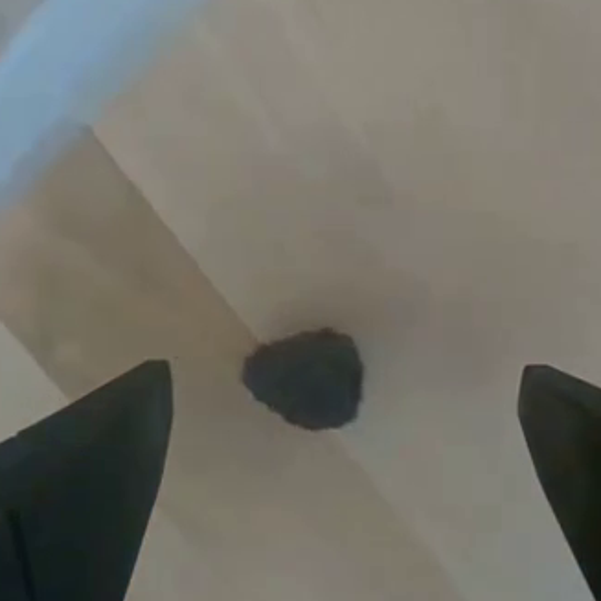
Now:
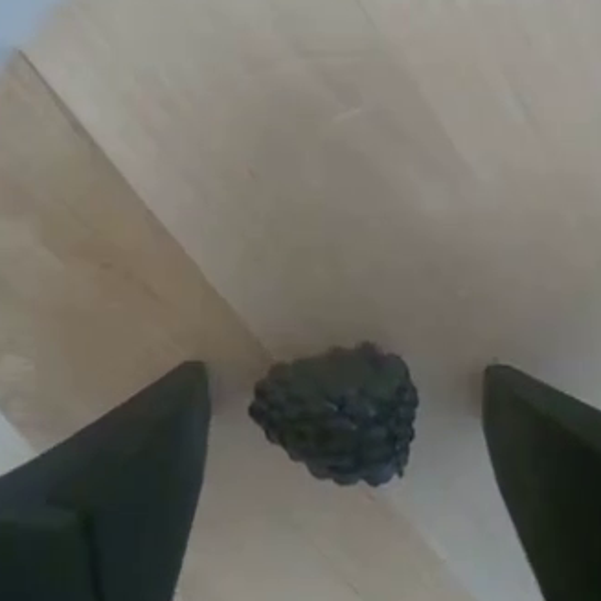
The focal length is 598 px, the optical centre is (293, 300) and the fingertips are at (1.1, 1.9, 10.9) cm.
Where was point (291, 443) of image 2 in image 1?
[272, 400]
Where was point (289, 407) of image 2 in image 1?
[271, 375]
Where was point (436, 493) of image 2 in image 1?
[377, 435]
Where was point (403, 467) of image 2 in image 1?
[355, 416]
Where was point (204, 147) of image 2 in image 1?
[212, 196]
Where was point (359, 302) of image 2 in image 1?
[319, 299]
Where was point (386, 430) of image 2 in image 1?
[344, 390]
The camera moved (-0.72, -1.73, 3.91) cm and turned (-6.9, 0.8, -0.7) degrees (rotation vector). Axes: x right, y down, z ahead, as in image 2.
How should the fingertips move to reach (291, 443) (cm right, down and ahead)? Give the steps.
Same point in image 1: (272, 400)
Lens distortion: small
Without the rotation = (272, 400) rotated by (6.9, -0.8, 0.7) degrees = (263, 327)
Parallax in y = 327 - 443 = -116 px
Pixels from centre = 327 - 300 = 27 px
Depth = (focal length · move down - pixels from centre · move ahead) / parallax = (598 · (-1.73) - 27 · 3.91) / (-116) = (-1034.54 - 105.57) / (-116) = -1140.11 / (-116) = 9.8 cm
Right of the camera = (x - centre x) · depth / focal length = (291 - 293) · 9.8 / 598 = 0.0 cm
Down from the camera = (y - centre y) · depth / focal length = (443 - 300) · 9.8 / 598 = 2.3 cm
From the fingertips = (right, down, depth) - fingertips = (0.0, 2.3, 9.8) - (1.1, 1.9, 10.9) = (-1.1, 0.4, -1.1) cm
Between the fingers? yes
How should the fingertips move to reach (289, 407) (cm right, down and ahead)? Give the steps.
Same point in image 1: (271, 375)
Lens distortion: small
Without the rotation = (271, 375) rotated by (6.9, -0.8, 0.7) degrees = (262, 302)
Parallax in y = 302 - 407 = -105 px
Pixels from centre = 302 - 300 = 2 px
Depth = (focal length · move down - pixels from centre · move ahead) / parallax = (598 · (-1.73) - 2 · 3.91) / (-105) = (-1034.54 - 7.82) / (-105) = -1042.36 / (-105) = 9.9 cm
Right of the camera = (x - centre x) · depth / focal length = (289 - 293) · 9.9 / 598 = -0.1 cm
Down from the camera = (y - centre y) · depth / focal length = (407 - 300) · 9.9 / 598 = 1.8 cm
From the fingertips = (right, down, depth) - fingertips = (-0.1, 1.8, 9.9) - (1.1, 1.9, 10.9) = (-1.2, -0.1, -1.0) cm
Between the fingers? yes
